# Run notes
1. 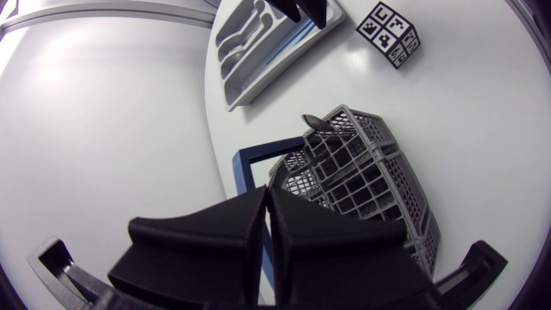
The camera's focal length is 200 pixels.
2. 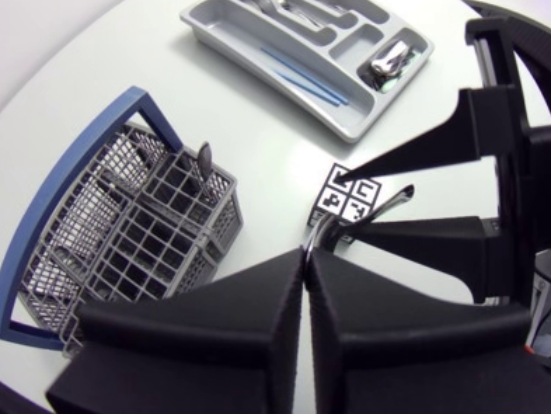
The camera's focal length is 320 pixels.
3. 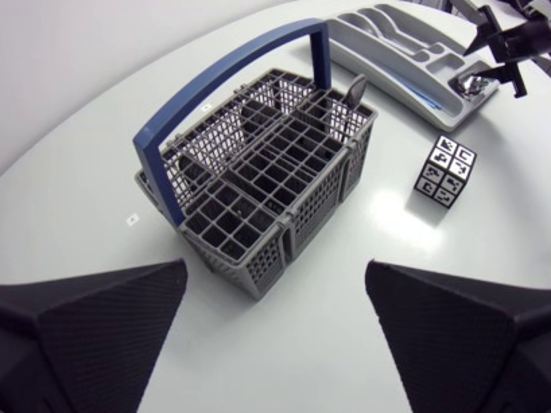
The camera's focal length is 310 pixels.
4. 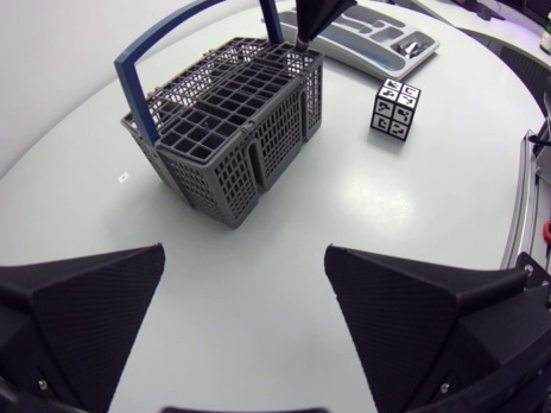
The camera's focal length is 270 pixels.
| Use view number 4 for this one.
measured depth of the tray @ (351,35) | 48 cm |
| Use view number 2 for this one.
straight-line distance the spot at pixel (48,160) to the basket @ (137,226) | 30 cm |
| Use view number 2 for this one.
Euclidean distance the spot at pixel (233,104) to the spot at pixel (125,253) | 28 cm |
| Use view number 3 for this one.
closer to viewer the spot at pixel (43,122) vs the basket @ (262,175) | the basket @ (262,175) |
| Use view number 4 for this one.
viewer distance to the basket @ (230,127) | 23 cm |
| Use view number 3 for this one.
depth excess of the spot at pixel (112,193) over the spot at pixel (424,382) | 36 cm |
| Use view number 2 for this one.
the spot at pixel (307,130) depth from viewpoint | 43 cm |
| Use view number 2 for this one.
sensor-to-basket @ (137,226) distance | 26 cm |
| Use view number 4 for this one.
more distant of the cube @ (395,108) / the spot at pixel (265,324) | the cube @ (395,108) |
